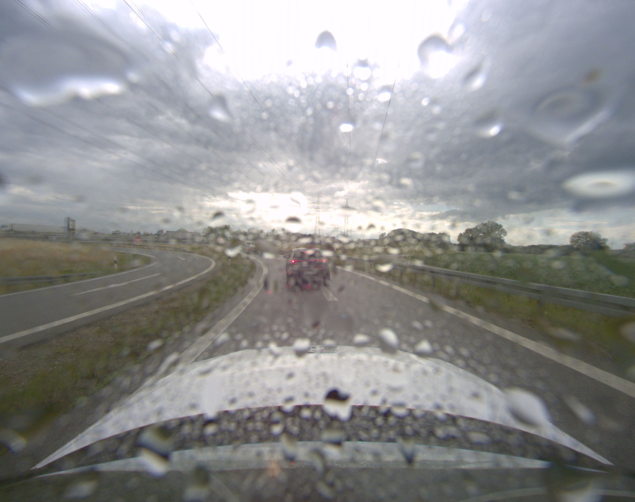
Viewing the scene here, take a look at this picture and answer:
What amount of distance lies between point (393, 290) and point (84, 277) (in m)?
15.9

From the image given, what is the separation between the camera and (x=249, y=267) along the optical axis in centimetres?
1920

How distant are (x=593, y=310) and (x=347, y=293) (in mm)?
5361

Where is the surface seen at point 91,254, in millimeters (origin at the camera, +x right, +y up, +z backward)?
(-23501, -328, -26513)

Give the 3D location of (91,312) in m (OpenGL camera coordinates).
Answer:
(-5.20, -1.41, -5.89)

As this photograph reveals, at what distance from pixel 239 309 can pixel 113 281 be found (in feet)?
31.0

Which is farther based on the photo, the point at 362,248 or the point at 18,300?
the point at 362,248

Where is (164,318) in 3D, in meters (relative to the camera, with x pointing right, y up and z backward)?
(-3.34, -1.45, -5.58)

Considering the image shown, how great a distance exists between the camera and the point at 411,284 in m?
10.3

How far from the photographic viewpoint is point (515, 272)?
20.8 meters

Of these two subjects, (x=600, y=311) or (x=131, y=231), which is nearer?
(x=600, y=311)

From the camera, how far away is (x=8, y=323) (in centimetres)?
506

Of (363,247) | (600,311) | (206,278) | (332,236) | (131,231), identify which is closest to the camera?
(600,311)

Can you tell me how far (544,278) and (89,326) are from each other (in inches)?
954

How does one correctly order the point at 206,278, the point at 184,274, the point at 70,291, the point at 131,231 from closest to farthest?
1. the point at 70,291
2. the point at 206,278
3. the point at 184,274
4. the point at 131,231

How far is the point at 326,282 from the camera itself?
9.77 m

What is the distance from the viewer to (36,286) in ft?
35.9

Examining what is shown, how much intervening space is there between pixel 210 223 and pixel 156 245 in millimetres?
6763

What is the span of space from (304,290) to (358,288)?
197cm

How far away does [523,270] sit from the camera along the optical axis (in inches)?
937

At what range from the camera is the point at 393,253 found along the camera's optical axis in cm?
6960

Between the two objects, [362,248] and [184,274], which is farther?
[362,248]

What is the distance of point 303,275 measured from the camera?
9.64 metres
